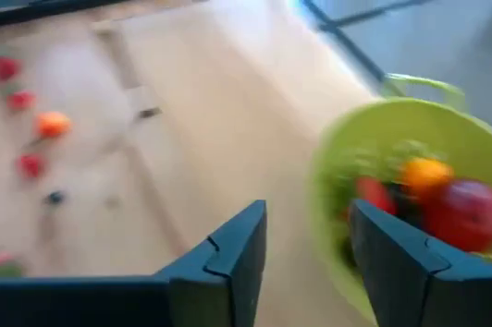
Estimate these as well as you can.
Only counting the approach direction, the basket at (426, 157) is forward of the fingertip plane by 4.4 in.
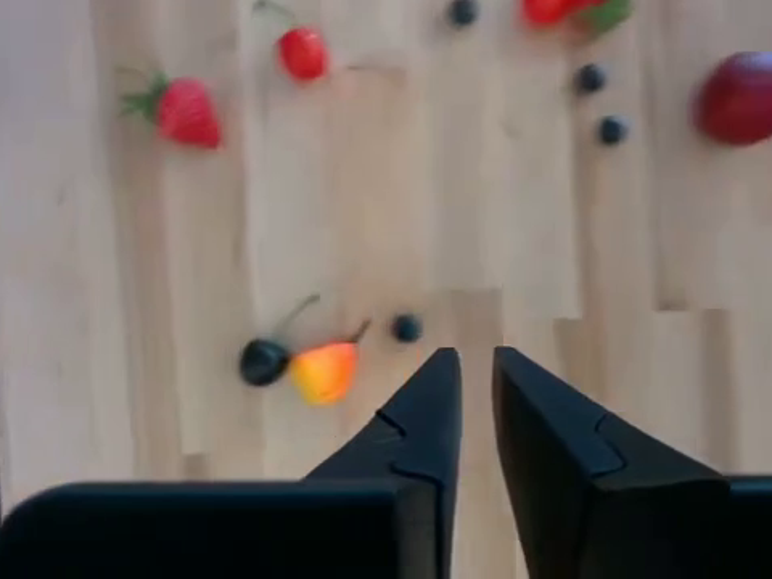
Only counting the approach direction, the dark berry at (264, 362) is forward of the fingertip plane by 5.4 in.
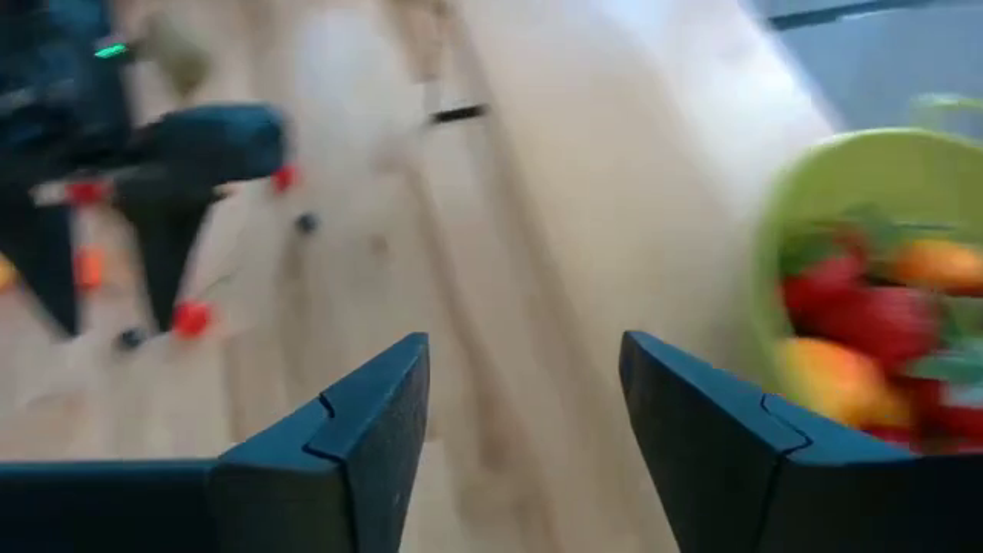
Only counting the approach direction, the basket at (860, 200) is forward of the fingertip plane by 4.4 in.
